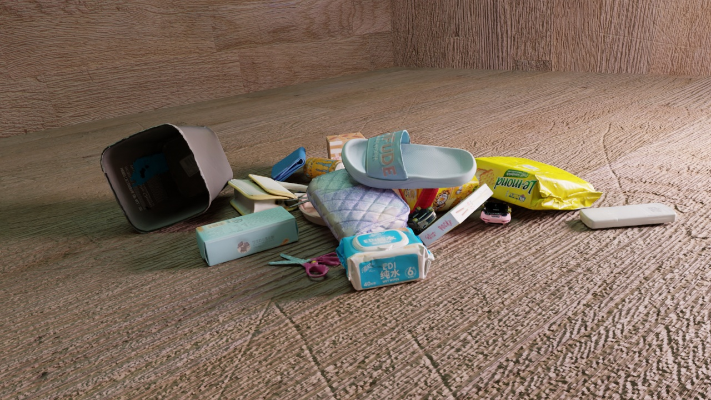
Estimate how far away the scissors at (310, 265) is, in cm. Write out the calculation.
Opposite edges: (268, 264), (340, 262)
Actual size across the view: about 12.2 cm
Apparent size = sqrt((340 - 268)^2 + (264 - 262)^2) = 72 px
Focal length: about 510 px
Distance = focal length * actual size / apparent size = 510 * 12.2 / 72 = 86.4 cm
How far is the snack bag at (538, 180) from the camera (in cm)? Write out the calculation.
Opposite edges: (476, 161), (600, 196)
Actual size across the view: about 26.0 cm
Apparent size = sqrt((600 - 476)^2 + (196 - 161)^2) = 129 px
Distance = focal length * actual size / apparent size = 510 * 26.0 / 129 = 102.8 cm
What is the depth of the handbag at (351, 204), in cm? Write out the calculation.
Opposite edges: (311, 204), (407, 204)
Actual size across the view: about 17.5 cm
Apparent size = 407 - 311 = 96 px
Distance = focal length * actual size / apparent size = 510 * 17.5 / 96 = 93.0 cm
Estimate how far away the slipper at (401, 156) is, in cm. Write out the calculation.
Opposite edges: (341, 160), (474, 157)
Actual size across the view: about 23.7 cm
Apparent size = sqrt((474 - 341)^2 + (160 - 157)^2) = 133 px
Distance = focal length * actual size / apparent size = 510 * 23.7 / 133 = 90.9 cm
